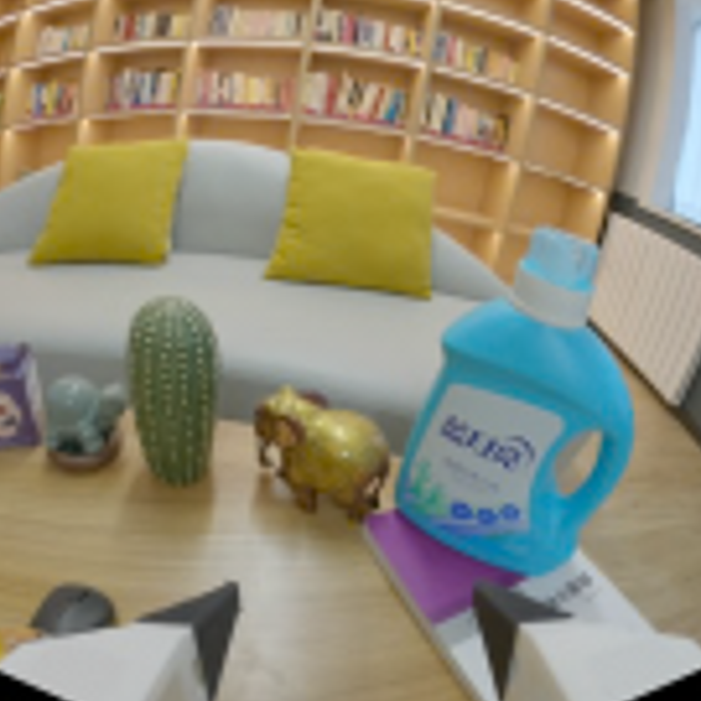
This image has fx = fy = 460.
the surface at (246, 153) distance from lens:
1.20 metres
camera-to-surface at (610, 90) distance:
1.97 metres
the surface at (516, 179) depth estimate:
2.10 metres
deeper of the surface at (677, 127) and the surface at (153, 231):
the surface at (677, 127)
